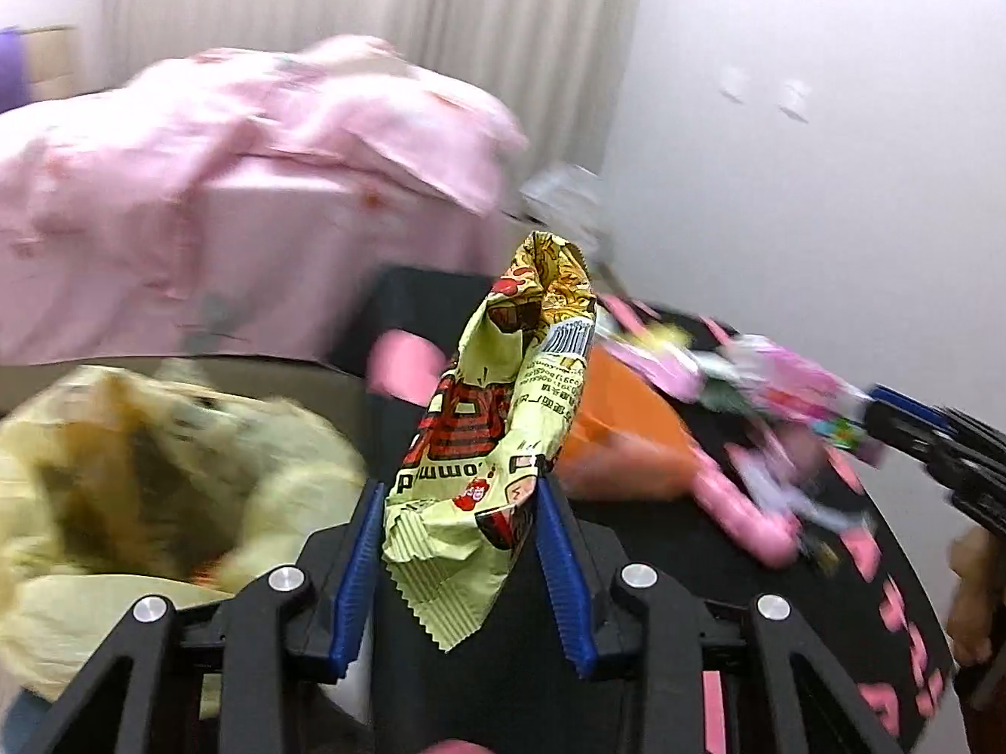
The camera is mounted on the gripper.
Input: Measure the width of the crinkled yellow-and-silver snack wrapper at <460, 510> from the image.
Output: 34 millimetres or so.
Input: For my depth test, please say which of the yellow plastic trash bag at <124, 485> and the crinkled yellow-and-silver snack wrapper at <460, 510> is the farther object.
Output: That's the yellow plastic trash bag.
